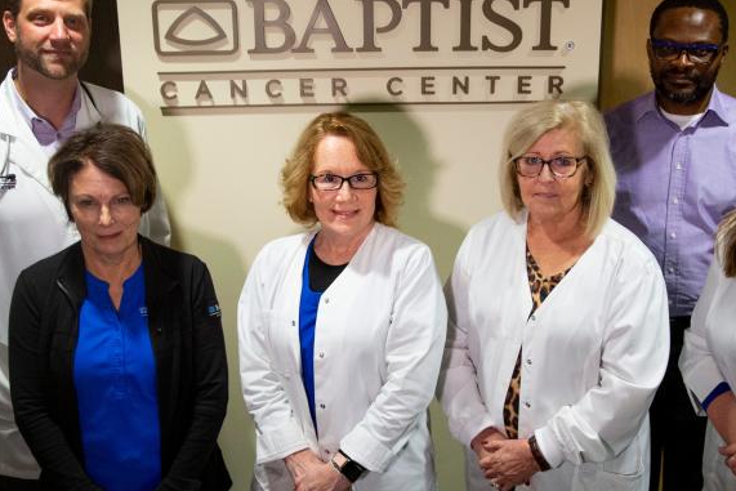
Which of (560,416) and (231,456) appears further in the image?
(231,456)

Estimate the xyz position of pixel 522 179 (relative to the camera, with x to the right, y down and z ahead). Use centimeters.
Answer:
(35, -15, 180)

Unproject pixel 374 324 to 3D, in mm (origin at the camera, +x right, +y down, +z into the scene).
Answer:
(16, 177, 1809)

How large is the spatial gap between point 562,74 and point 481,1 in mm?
312

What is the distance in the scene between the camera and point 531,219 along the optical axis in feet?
6.21

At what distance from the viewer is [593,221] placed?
1.78 m

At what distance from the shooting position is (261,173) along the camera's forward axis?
2.36 metres

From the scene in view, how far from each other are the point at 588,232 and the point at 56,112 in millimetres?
1337

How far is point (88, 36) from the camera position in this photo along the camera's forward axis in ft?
6.66

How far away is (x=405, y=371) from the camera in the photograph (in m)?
1.80

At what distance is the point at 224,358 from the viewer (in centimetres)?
192

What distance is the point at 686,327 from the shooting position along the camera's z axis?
7.06 feet

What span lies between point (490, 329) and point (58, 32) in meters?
1.24

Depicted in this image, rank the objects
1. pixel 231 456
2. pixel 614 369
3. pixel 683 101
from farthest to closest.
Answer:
pixel 231 456
pixel 683 101
pixel 614 369

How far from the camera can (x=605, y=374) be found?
68.5 inches

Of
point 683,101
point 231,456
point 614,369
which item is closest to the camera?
point 614,369

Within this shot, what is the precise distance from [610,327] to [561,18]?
3.17ft

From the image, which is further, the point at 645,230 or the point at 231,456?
the point at 231,456

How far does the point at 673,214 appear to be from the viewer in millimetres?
2119

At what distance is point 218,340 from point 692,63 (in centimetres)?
138

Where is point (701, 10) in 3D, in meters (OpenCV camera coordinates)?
(0.85, -0.60, 2.01)

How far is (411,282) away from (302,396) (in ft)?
1.20
